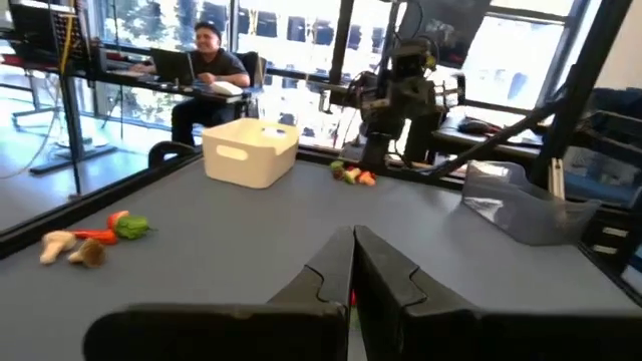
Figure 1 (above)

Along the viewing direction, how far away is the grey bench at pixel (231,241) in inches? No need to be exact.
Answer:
16 inches
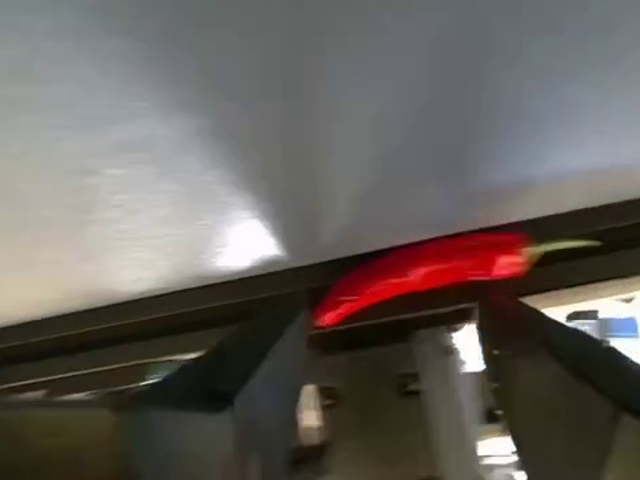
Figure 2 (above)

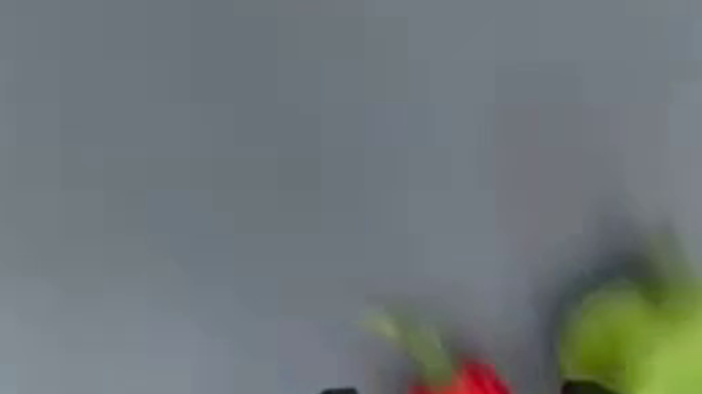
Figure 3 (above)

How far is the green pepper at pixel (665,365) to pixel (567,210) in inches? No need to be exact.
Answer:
1 inch
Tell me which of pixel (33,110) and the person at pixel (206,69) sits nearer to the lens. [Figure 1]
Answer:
the person at pixel (206,69)
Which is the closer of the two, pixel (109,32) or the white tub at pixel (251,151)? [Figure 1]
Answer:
the white tub at pixel (251,151)
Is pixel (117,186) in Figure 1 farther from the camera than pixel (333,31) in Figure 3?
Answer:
yep
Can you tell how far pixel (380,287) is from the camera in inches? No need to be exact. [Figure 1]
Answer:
3 inches
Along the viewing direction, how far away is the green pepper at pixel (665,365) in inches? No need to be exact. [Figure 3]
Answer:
5 inches
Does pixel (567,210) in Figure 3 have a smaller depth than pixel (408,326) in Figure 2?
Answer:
nope
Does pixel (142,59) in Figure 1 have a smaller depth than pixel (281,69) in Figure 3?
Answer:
nope
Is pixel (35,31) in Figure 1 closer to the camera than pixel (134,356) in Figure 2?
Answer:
nope
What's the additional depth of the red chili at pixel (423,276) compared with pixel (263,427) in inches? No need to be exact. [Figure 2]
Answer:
1 inch
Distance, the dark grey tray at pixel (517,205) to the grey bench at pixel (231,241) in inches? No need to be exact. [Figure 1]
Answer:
18 inches
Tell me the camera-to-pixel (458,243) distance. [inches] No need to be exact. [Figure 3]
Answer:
5 inches
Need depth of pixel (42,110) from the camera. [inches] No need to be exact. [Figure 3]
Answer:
4 inches
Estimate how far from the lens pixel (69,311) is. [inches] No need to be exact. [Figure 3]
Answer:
5 inches
